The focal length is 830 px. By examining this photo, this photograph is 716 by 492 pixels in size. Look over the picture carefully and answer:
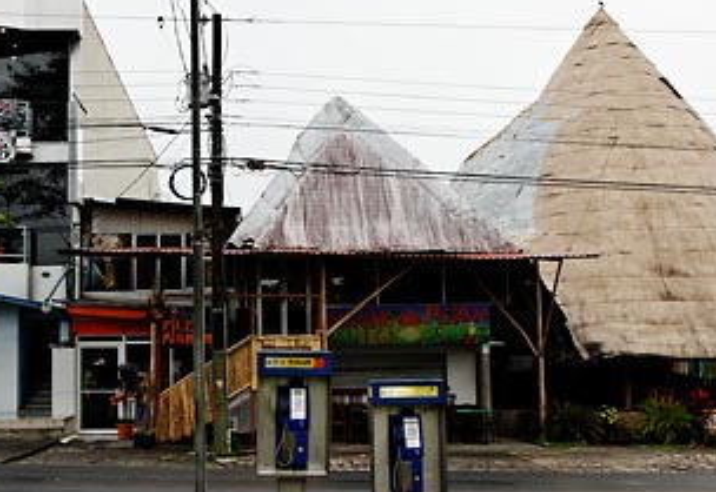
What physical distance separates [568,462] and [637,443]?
4.12 m

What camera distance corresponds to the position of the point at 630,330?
2192 centimetres

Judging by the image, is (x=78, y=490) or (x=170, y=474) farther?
(x=170, y=474)

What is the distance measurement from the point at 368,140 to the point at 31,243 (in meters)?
10.1

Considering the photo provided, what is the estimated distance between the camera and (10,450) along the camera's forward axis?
55.7 feet

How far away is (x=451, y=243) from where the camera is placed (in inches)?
823

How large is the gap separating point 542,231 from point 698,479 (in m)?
11.8

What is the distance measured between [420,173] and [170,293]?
7263mm

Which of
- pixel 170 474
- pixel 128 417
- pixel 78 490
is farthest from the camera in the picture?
pixel 128 417

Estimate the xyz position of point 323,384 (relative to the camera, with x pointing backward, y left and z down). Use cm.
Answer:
(-738, 31, 124)

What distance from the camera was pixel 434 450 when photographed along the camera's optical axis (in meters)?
7.33

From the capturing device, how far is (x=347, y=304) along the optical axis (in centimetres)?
2064

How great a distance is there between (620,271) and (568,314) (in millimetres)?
1886

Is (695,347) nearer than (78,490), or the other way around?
(78,490)

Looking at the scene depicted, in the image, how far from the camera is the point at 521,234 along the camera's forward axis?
26.1m

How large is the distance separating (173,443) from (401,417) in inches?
479

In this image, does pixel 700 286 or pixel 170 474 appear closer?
pixel 170 474

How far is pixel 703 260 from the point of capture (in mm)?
23664

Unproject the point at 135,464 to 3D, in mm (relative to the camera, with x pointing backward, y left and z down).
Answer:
(-14893, 4115, 4050)

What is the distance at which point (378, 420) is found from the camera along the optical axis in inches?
288

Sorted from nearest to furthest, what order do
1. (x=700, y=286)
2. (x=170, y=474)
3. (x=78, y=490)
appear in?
(x=78, y=490) → (x=170, y=474) → (x=700, y=286)

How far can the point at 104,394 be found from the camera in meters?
19.1

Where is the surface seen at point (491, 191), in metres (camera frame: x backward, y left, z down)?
(-28.86, -4.45, -1.82)
